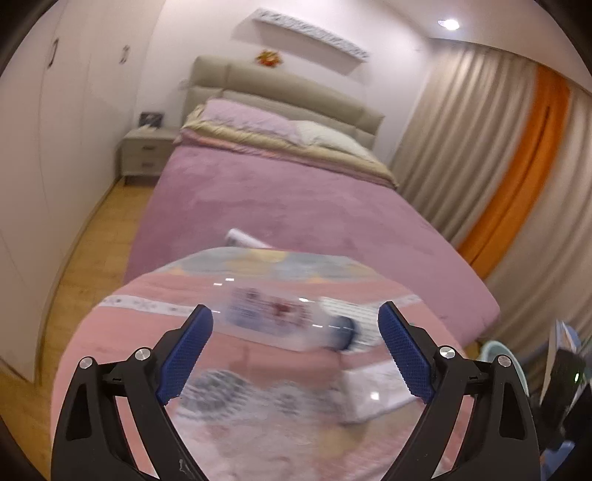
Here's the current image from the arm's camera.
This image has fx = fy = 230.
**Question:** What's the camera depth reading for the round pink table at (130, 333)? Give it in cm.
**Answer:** 16.4 cm

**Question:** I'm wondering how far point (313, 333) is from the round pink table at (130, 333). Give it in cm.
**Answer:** 19.7 cm

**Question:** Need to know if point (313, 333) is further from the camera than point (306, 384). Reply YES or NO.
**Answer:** YES

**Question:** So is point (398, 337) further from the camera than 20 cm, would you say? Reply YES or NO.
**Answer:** NO

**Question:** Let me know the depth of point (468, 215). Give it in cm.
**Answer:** 156.4 cm

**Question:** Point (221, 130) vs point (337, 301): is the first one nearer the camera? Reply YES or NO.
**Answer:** NO

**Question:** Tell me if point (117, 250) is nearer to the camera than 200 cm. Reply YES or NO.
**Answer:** YES

